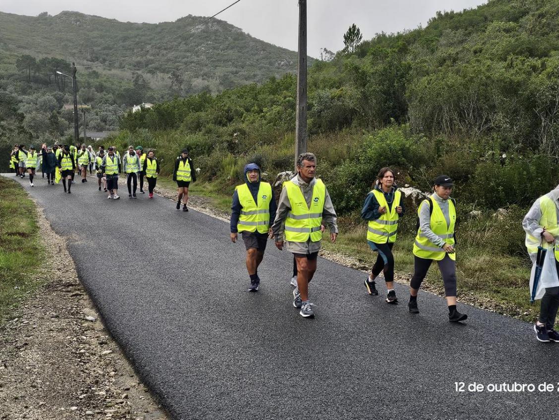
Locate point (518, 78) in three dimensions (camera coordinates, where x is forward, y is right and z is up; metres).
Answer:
(13.75, 6.46, 3.56)

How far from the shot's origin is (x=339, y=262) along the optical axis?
941 centimetres

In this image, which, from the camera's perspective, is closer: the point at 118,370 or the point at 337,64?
the point at 118,370

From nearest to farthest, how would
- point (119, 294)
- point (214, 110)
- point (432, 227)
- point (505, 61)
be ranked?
point (432, 227)
point (119, 294)
point (505, 61)
point (214, 110)

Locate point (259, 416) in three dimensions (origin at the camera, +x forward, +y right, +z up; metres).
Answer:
(3.95, -0.16, -1.61)

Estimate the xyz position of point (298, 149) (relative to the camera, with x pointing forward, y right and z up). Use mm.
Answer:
(13167, 503, 1571)

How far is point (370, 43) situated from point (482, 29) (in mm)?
11849

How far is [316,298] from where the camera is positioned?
22.9 ft

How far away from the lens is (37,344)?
5.50m

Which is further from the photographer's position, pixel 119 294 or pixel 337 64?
pixel 337 64

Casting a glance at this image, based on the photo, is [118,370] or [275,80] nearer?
[118,370]

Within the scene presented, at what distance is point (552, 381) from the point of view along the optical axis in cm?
443

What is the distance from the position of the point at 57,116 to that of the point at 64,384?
79.4 m

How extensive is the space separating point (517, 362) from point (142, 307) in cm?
444

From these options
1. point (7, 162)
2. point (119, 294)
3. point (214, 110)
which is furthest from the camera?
point (7, 162)

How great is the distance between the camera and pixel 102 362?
513 cm

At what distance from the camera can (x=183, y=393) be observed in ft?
14.2

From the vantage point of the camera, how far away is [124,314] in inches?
251

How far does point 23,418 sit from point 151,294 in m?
3.24

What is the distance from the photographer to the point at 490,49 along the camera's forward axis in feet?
73.9

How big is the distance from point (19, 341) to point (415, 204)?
8.76 metres

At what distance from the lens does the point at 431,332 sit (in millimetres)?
5650

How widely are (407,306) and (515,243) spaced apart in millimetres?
3842
